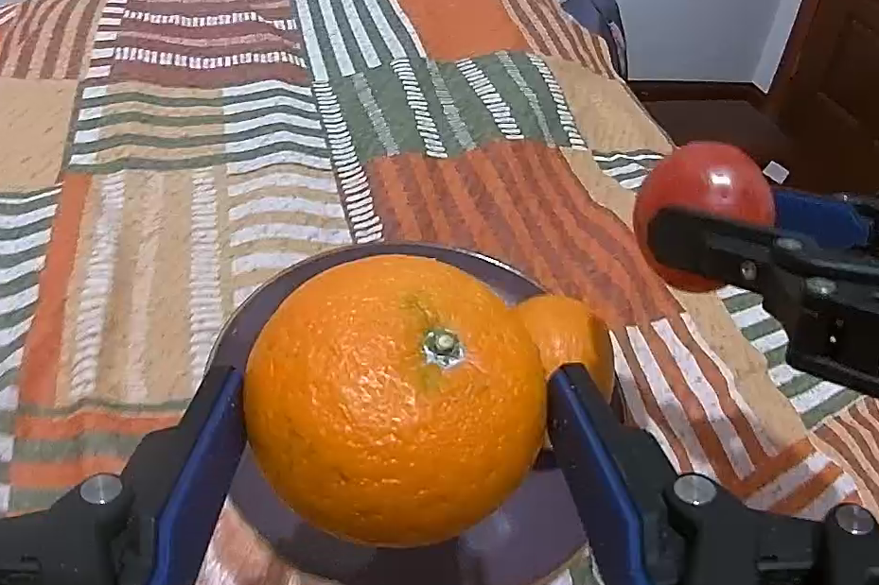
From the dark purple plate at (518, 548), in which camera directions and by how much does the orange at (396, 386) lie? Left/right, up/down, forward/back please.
1.9 in left / 4.1 in up / 4.4 in back.
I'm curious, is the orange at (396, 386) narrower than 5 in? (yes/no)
Yes.
